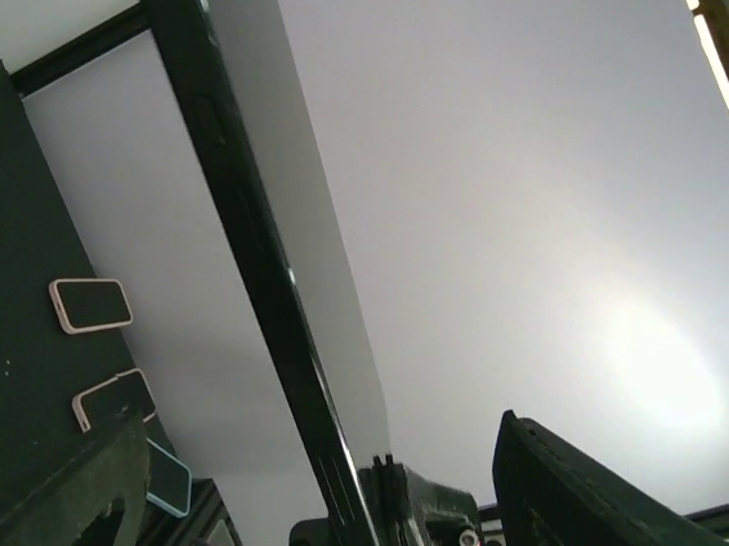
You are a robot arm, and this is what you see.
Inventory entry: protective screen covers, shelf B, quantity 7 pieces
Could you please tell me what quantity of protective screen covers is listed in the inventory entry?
The entry lists 7 pieces.
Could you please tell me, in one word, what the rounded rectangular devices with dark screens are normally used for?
Communication
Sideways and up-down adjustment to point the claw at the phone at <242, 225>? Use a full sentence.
The lateral and vertical move bringing the gripper in line with the phone at <242, 225> is 0.011 metres left and 0.046 metres up.
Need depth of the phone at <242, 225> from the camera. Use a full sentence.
The camera depth at the phone at <242, 225> is 0.071 metres.
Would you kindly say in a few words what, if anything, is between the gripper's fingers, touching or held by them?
A long black bar
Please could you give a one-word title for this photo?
Workspace
